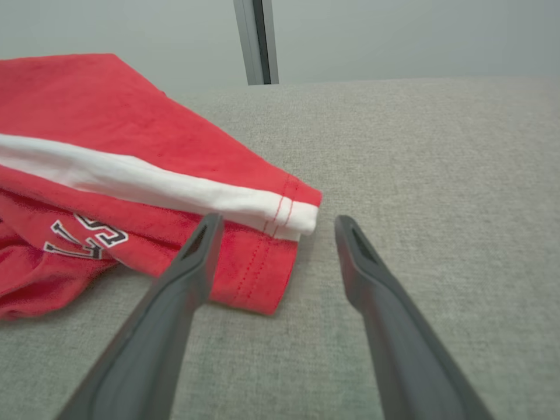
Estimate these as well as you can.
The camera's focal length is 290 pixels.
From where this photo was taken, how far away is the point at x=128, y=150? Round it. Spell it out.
Fourteen centimetres
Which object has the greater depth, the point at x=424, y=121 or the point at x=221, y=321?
The point at x=424, y=121
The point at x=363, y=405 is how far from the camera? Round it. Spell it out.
Ten centimetres
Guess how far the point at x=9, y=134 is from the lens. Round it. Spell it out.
Fourteen centimetres
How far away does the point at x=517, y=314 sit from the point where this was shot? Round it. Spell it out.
Twelve centimetres
